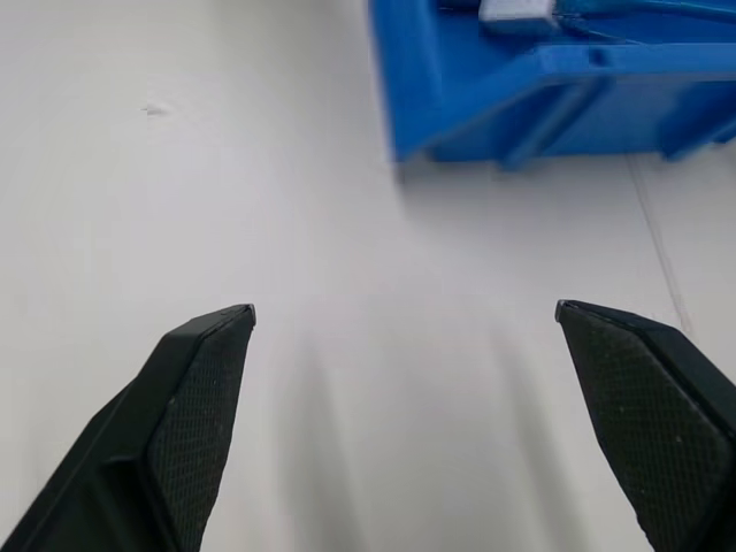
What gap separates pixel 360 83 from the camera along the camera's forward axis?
211 millimetres

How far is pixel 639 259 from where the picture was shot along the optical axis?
0.197 meters

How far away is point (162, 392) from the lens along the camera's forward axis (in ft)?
0.213

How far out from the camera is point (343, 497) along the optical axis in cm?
15.4

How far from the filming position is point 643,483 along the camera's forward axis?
72mm

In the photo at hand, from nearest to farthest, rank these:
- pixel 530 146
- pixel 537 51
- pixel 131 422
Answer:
pixel 131 422 → pixel 537 51 → pixel 530 146

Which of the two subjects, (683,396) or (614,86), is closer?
(683,396)

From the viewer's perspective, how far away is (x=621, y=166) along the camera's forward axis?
8.24 inches

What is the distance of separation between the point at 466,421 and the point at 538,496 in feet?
0.118

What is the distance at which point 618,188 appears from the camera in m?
0.206

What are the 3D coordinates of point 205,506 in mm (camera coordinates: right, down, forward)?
(-26, 37, 73)

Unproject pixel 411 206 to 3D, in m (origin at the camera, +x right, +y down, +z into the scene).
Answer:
(0.020, -0.030, 0.192)

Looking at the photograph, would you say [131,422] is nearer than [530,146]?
Yes

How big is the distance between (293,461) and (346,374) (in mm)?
34

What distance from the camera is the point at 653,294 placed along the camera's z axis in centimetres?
19.3

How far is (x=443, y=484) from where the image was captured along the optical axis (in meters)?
0.158

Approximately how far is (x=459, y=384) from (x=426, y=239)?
0.059m

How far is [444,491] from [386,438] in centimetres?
2.7

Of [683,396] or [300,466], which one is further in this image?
[300,466]

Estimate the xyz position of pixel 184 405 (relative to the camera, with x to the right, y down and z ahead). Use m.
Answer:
(-0.027, 0.019, 0.067)

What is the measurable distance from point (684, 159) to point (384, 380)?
0.596 ft

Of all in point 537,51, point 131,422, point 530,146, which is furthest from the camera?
point 530,146

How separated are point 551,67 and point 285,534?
0.545ft
